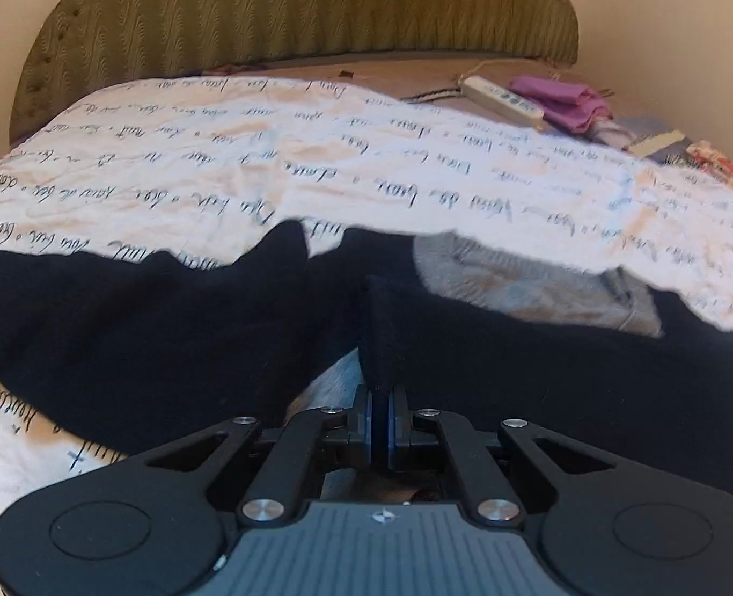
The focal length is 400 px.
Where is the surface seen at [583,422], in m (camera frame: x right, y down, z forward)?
(0.109, 0.063, 0.175)

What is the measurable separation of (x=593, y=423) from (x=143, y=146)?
0.45 m

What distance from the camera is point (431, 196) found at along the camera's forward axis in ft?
1.07

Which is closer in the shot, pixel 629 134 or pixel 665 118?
pixel 629 134

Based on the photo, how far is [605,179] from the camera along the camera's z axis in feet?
1.33

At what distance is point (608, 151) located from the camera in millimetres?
475

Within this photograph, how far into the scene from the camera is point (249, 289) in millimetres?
204

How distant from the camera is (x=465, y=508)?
6.2 centimetres

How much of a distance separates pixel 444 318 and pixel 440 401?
0.153 ft

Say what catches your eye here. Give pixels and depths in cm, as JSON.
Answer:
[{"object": "navy sleeve", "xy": [548, 386], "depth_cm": 18.7}]

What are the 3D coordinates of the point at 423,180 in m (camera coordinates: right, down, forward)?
(0.050, -0.104, 0.342)

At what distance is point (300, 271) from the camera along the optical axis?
0.697ft

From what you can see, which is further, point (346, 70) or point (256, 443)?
point (346, 70)

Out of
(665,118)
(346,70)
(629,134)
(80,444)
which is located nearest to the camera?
(80,444)

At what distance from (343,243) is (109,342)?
0.15 metres

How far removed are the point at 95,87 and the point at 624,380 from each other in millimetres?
858

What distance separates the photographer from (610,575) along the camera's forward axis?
3.9 centimetres

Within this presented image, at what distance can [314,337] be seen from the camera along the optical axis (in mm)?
194
